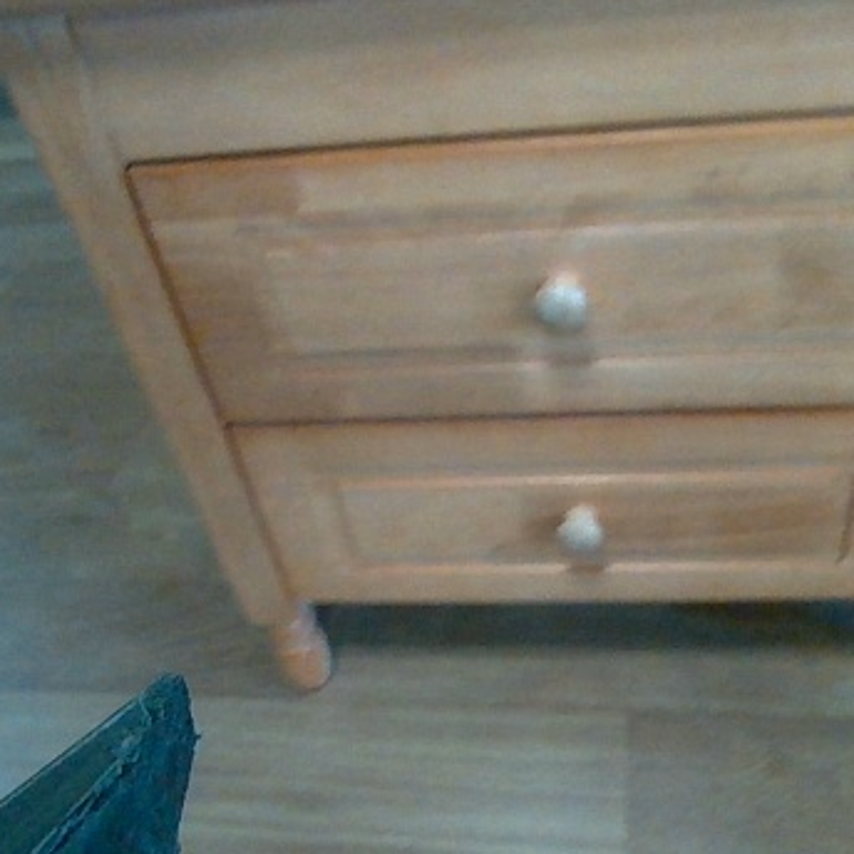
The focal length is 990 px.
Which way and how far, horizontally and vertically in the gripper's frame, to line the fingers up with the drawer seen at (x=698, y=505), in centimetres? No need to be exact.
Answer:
10 cm right and 21 cm down.
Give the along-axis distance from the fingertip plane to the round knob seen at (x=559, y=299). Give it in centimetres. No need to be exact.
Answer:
34 cm.
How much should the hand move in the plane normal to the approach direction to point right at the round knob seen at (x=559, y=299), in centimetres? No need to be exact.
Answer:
2 cm right and 8 cm down.
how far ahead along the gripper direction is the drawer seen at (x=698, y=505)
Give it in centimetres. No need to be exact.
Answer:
38 cm.
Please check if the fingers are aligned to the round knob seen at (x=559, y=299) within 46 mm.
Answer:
No.
